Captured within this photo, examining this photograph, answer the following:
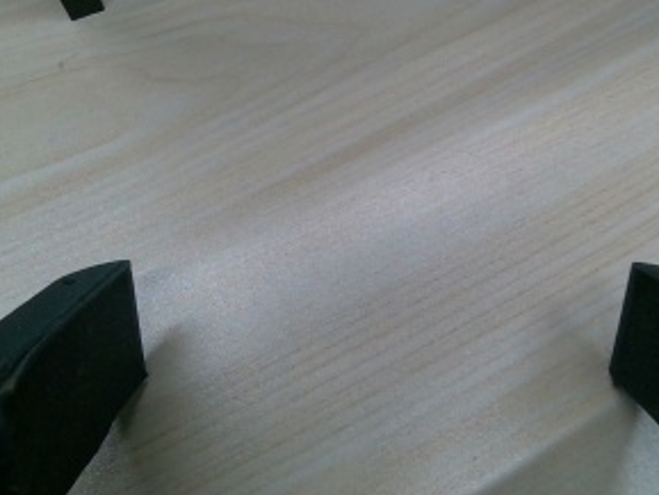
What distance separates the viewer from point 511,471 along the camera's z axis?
10.6 centimetres

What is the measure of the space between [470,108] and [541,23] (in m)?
0.049

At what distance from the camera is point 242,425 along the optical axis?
0.363ft

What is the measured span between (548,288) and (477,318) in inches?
0.82

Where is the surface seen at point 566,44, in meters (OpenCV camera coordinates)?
(0.081, -0.069, 0.169)

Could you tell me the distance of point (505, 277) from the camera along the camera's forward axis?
0.128m

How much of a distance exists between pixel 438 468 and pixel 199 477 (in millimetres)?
52

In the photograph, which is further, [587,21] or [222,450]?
[587,21]

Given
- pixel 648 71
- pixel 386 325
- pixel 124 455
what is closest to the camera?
pixel 124 455

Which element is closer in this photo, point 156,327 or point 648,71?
point 156,327

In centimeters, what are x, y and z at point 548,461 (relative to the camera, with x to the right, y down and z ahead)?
(4.8, 4.7, 10.7)

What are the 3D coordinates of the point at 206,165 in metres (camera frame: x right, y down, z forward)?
(-0.036, -0.024, 0.144)

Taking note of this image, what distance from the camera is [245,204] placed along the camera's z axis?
0.138m

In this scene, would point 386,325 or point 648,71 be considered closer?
point 386,325

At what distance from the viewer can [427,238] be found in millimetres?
133

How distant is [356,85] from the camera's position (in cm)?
15.9

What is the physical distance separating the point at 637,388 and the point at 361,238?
2.79 inches

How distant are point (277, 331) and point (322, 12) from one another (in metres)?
0.117

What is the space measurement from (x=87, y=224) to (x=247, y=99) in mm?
61

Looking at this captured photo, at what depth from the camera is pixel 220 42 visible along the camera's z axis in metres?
0.168

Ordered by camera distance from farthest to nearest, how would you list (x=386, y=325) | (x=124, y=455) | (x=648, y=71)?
(x=648, y=71) > (x=386, y=325) > (x=124, y=455)

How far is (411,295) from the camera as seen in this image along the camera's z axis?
0.412 ft

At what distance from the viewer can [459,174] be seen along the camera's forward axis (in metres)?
0.143
